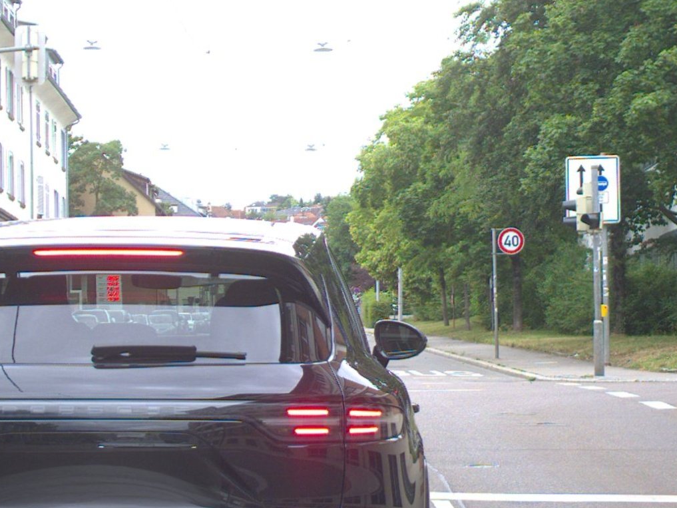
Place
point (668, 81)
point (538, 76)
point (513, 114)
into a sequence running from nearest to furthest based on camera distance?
point (668, 81)
point (538, 76)
point (513, 114)

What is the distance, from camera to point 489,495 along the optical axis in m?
15.4

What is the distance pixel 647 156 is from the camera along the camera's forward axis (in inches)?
1830

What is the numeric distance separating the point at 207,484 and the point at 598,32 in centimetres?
4269

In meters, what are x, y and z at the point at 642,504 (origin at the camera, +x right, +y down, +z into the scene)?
(2.00, 1.63, 14.95)

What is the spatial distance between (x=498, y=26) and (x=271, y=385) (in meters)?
48.1

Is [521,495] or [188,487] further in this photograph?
[521,495]

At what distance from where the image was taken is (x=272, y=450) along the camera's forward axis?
6.47m

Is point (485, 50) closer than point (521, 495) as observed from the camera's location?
No

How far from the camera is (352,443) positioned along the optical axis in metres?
6.57

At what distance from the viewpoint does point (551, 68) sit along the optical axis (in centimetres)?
4745

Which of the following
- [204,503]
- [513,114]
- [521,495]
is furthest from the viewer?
[513,114]

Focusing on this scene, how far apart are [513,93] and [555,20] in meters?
2.26

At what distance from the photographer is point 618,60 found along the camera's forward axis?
149 ft

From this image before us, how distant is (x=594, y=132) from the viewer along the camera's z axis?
148 ft

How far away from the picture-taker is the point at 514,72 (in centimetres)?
5679

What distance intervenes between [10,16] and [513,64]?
2741 cm

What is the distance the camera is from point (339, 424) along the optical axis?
6.60 m

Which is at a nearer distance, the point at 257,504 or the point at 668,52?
the point at 257,504

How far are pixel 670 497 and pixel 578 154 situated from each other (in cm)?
2977

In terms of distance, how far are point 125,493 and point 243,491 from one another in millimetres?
457

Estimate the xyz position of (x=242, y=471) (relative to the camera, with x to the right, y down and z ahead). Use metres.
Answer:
(-0.28, 0.62, 6.56)

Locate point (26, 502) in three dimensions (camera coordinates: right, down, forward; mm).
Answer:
(-887, 701, 6470)
